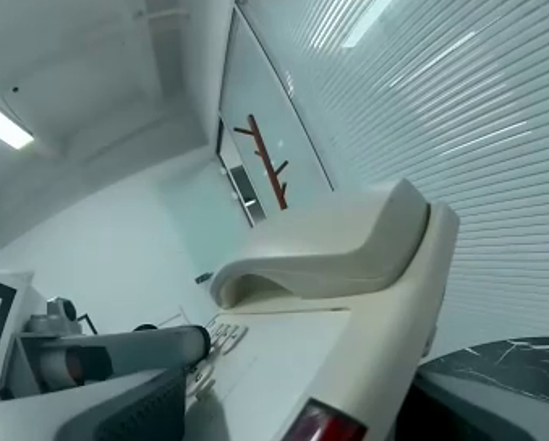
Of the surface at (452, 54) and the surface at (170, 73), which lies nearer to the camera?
The surface at (452, 54).

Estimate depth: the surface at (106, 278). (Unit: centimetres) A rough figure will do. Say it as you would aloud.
Two hundred seventy-one centimetres.

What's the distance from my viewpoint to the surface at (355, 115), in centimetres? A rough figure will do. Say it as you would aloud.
Eighty-two centimetres.

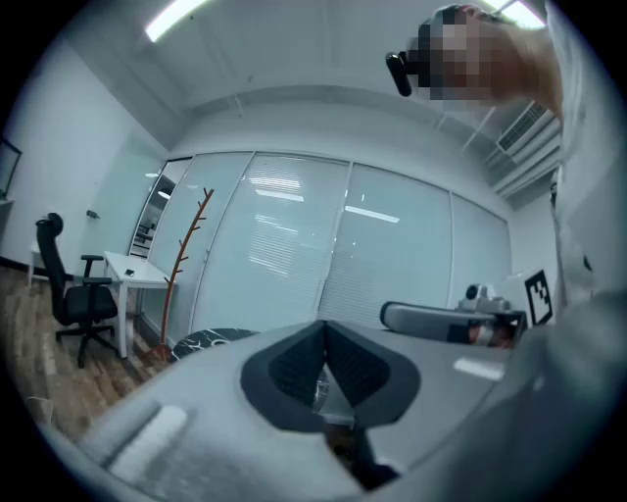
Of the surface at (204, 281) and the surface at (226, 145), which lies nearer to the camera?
The surface at (204, 281).

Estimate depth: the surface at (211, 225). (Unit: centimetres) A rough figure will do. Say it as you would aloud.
One hundred thirty-three centimetres.

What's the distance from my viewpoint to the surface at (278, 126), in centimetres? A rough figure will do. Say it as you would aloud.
One hundred fifty-seven centimetres.

